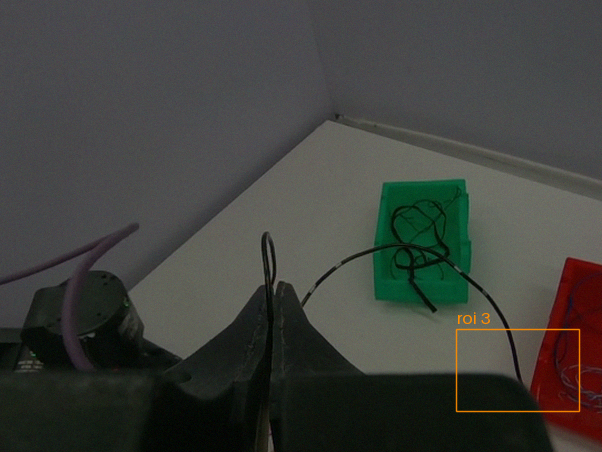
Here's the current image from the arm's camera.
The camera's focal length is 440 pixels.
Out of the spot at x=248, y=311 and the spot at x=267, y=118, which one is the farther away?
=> spot at x=267, y=118
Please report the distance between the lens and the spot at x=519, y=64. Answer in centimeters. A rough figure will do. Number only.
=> 65
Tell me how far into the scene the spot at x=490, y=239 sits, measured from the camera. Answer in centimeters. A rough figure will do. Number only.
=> 65
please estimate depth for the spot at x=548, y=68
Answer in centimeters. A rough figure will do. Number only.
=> 63
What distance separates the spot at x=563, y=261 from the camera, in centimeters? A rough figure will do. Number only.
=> 60
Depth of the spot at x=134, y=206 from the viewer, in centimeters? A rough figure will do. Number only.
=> 75
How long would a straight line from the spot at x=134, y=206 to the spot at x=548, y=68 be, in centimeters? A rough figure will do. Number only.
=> 67
